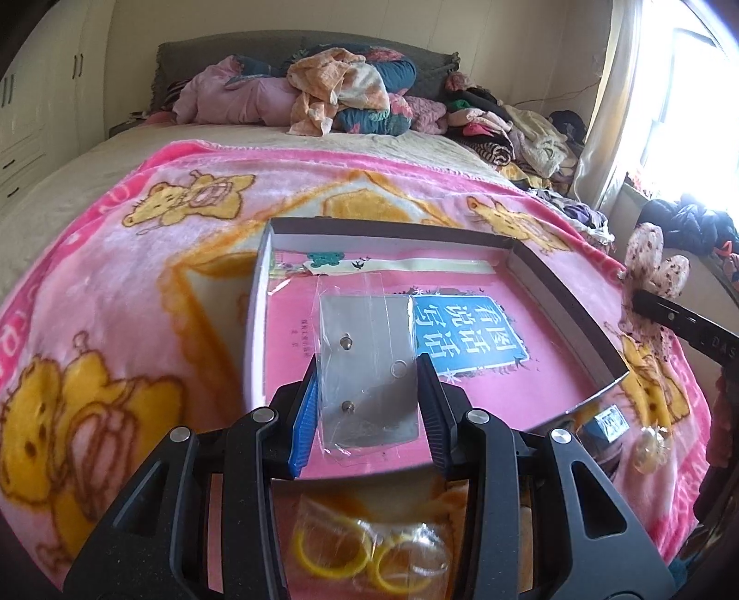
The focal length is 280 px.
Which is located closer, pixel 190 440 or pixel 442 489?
pixel 190 440

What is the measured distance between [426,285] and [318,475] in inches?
7.70

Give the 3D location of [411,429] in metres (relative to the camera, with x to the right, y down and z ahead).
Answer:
(0.018, 0.056, 0.107)

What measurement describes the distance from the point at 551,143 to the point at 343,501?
1.889 metres

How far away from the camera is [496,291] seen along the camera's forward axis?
292 millimetres

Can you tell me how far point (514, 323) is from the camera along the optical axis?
10.00 inches

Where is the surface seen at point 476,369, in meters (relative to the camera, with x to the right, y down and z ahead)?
(0.082, 0.058, 0.201)

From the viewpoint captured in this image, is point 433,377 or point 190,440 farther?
point 433,377

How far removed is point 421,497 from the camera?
126mm

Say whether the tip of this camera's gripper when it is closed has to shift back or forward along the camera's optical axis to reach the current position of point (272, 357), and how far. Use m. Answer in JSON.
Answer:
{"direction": "forward", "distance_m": 0.050}

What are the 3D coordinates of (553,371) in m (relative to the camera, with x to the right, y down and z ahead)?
(0.168, 0.070, 0.212)

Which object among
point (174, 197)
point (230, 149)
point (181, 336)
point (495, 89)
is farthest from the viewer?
point (495, 89)

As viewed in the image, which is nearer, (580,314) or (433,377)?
(433,377)

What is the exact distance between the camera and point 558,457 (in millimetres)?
53

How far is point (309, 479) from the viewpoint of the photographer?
9.7cm

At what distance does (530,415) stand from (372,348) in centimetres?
15.1

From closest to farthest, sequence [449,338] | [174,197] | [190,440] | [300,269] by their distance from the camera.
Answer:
[190,440]
[449,338]
[300,269]
[174,197]

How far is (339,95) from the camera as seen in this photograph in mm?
888

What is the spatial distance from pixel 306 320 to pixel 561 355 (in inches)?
9.47

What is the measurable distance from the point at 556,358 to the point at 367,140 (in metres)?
0.909

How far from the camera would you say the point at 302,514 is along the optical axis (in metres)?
0.102

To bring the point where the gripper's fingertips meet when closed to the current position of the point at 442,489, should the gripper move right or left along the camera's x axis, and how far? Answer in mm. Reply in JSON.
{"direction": "right", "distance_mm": 42}

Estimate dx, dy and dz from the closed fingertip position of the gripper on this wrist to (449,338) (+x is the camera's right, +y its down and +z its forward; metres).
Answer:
(0.065, 0.001, 0.090)

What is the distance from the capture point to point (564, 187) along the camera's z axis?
54.38 inches

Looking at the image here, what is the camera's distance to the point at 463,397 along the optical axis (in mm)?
86

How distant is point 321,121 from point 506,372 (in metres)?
0.966

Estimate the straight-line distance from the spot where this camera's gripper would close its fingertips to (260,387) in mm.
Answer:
69
